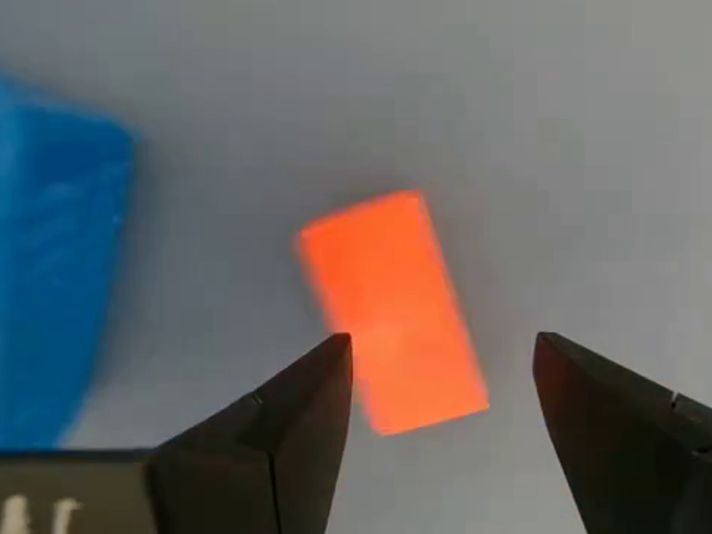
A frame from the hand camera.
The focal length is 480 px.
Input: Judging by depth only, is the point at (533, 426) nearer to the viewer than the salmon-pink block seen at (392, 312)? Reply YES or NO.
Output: NO
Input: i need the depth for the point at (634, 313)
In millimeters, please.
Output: 123 mm
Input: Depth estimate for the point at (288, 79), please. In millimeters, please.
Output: 114 mm
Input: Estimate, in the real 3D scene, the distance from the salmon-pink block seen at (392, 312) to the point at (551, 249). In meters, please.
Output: 0.045 m
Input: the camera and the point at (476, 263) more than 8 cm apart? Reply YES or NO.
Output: YES
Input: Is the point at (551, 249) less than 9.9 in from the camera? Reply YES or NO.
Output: YES
